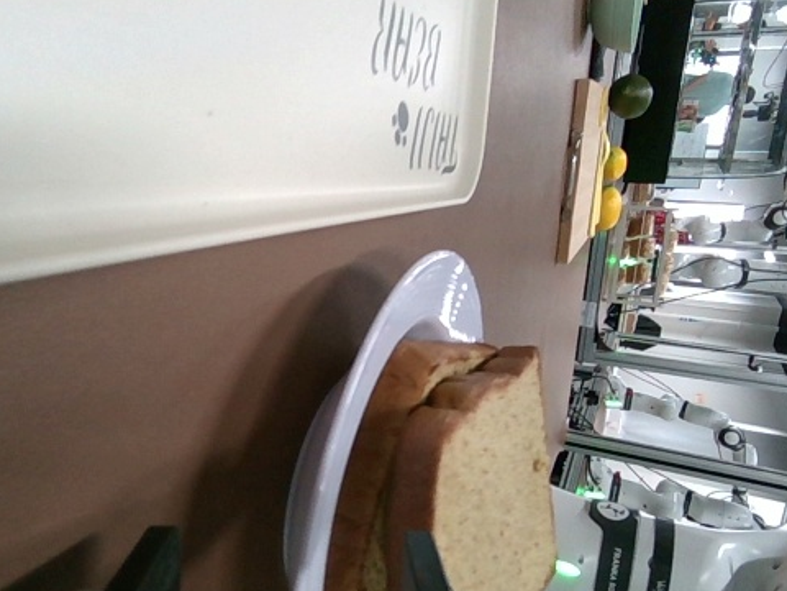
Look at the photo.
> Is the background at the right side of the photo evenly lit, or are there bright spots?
There are bright spots there, including glowing green lights and pale, washed-out patches.
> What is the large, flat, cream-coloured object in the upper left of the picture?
It is a tray with dark lettering on it.
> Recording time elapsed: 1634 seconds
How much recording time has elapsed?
1634 seconds
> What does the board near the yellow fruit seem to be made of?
It seems to be made of light brown wood.
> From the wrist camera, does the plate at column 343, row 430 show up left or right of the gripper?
Right.
